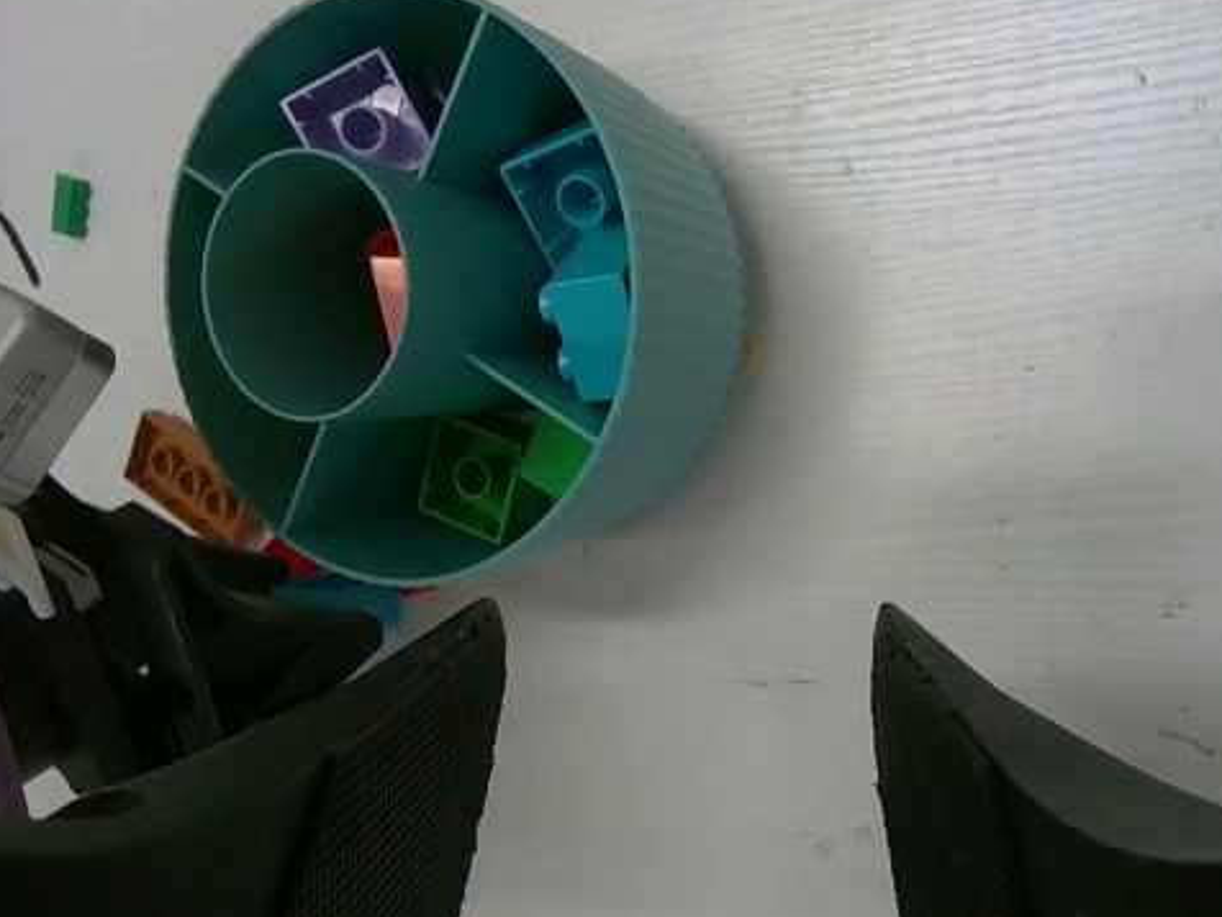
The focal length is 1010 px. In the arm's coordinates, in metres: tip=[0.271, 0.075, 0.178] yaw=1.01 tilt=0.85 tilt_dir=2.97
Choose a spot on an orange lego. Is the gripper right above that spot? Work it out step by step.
Orange lego: at (170, 466)
Where the gripper would land: (924, 511)
Error right in the picture ~ -0.303 m
Error up in the picture ~ 0.002 m
Picture right, in the arm's axes = (cos(yaw), sin(yaw)) = (cos(1.01), sin(1.01)) = (0.532, 0.847)
Picture up, in the arm's axes = (-sin(yaw), cos(yaw)) = (-0.847, 0.532)
Move = error right * picture right + error up * picture up = -0.303 * (0.532, 0.847) + 0.002 * (-0.847, 0.532) = (-0.163, -0.256) m
Target = tip + move = (0.271, 0.075) + (-0.163, -0.256) = (0.108, -0.181) m
Length of the move = sqrt((-0.163)**2 + (-0.256)**2) = 0.303 m
Lined up (within 0.02 m)? 0.303 >= 0.02, so no
